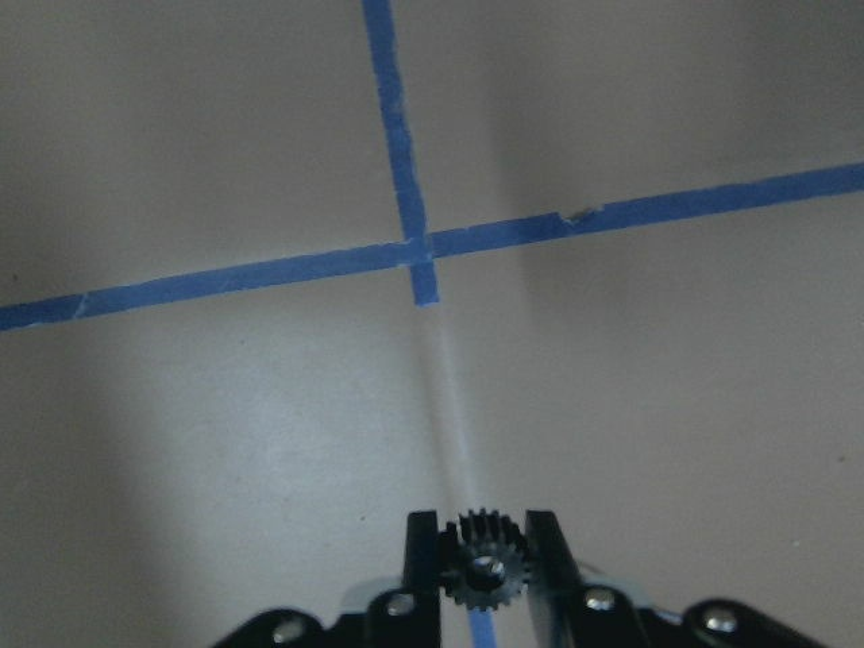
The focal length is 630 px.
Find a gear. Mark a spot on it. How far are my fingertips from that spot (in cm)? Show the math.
Where the fingertips would meet: pixel (480, 550), depth ≈ 16.0 cm
Gear: pixel (488, 570), depth ≈ 13.7 cm
Forward = object depth - fingertip depth = 13.7 - 16.0 = -2.3 cm
Right of the fingertips ≈ 0.0 cm
Down from the fingertips ≈ -0.4 cm
Straight-line distance = sqrt(forward^2 + right^2 + down^2) = sqrt((-2.3)^2 + 0.0^2 + (-0.4)^2) = 2.3 cm
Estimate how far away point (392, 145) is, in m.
0.234
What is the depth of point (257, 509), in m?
0.269
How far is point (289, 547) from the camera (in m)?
0.272
